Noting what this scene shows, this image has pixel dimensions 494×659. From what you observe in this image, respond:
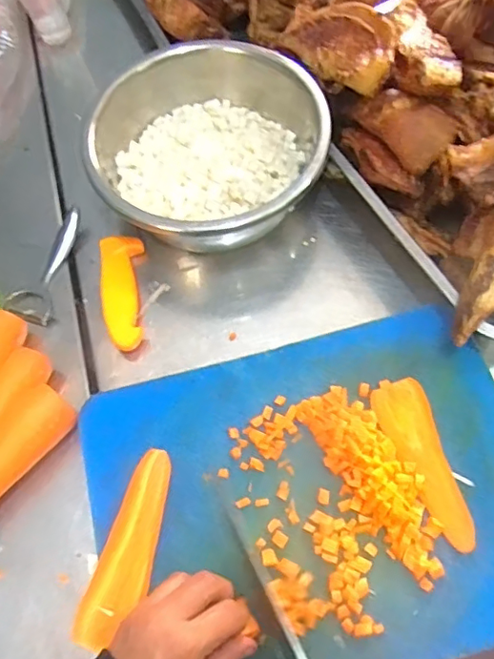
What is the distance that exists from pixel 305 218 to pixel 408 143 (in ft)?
0.495

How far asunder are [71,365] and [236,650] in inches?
12.48

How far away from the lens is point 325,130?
1.832ft

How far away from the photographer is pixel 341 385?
53.3cm

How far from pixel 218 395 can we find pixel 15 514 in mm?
220

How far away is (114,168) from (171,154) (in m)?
0.065

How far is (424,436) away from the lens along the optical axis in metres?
0.504

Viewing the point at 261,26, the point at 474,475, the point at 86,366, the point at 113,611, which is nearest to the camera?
the point at 113,611

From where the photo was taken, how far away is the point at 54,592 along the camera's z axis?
0.497 metres

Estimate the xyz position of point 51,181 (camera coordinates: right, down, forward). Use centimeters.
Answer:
(-24.0, -18.2, 67.8)

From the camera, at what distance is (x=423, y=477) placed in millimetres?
487

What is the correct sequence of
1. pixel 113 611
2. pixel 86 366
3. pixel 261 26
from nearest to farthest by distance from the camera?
1. pixel 113 611
2. pixel 86 366
3. pixel 261 26

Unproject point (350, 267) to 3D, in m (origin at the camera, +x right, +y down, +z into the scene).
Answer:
(0.118, -0.070, 0.622)

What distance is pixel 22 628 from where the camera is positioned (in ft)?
1.596

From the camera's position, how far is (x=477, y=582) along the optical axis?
45.0 centimetres

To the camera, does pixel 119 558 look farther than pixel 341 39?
No

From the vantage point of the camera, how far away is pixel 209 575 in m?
0.418

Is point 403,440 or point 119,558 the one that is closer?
point 119,558

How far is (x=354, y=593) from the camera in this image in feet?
1.491

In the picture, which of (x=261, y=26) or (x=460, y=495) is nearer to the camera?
(x=460, y=495)

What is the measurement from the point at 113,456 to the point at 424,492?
287mm

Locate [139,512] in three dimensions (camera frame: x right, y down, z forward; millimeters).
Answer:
(-93, 159, 476)

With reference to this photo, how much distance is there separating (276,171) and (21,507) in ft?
1.436
